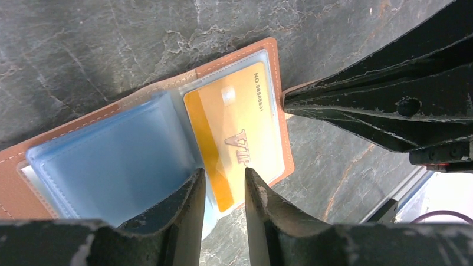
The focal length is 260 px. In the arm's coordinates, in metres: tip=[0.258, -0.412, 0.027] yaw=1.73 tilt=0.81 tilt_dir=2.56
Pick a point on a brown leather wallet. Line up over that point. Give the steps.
Brown leather wallet: at (3, 189)
Going straight down, the gripper lands at: (214, 168)
Offset right in the picture ≈ -0.098 m
Offset up in the picture ≈ 0.015 m, ignoring height (the point only appears below the landing spot because of the viewpoint)
Picture right, in the arm's axes = (cos(yaw), sin(yaw)) = (cos(1.73), sin(1.73)) = (-0.159, 0.987)
Picture up, in the arm's axes = (-sin(yaw), cos(yaw)) = (-0.987, -0.159)
Move = offset right × picture right + offset up × picture up = -0.098 × (-0.159, 0.987) + 0.015 × (-0.987, -0.159) = (0.001, -0.099) m
Goal = tip + move = (0.258, -0.412) + (0.001, -0.099) = (0.259, -0.511) m
Length of the move = √(0.001² + (-0.099)²) = 0.099 m
Lined up before the move (within 0.02 m)? 0.099 ≥ 0.02, so no
